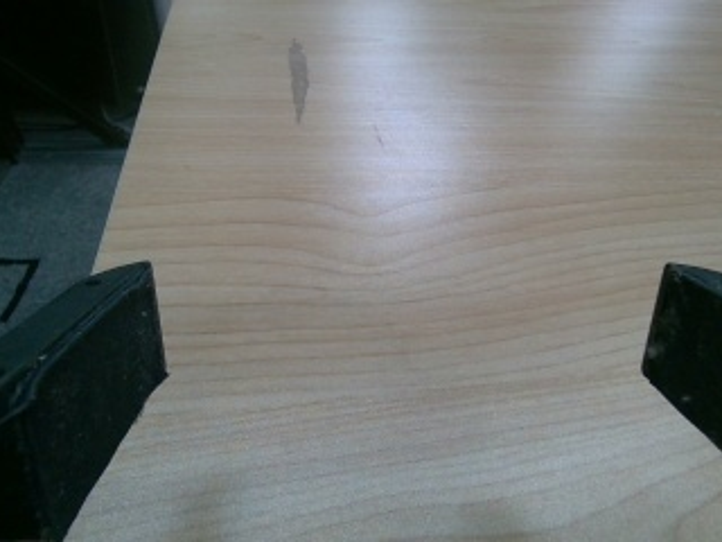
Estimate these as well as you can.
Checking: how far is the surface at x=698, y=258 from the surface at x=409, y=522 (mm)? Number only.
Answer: 166
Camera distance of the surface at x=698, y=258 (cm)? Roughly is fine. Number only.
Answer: 21
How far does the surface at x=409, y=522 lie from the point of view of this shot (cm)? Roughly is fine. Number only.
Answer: 13
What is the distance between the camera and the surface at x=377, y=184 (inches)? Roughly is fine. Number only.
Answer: 9
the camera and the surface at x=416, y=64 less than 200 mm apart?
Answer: no
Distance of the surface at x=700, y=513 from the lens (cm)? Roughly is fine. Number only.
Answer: 14
